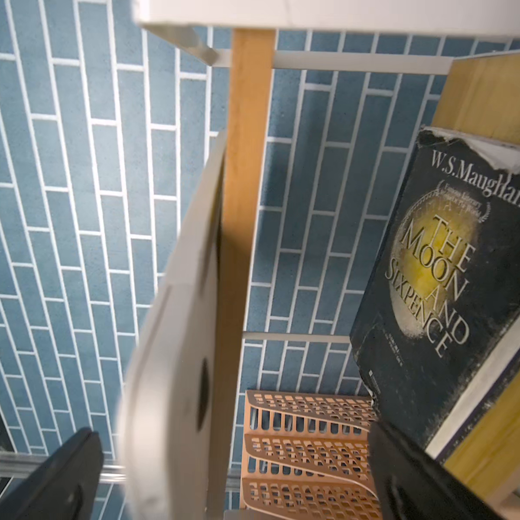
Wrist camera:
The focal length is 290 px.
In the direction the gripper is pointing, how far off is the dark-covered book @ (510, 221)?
89 mm.
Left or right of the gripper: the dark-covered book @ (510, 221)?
Right.
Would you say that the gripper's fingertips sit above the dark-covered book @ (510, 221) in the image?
No.
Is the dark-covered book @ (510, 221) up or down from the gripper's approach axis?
Up.
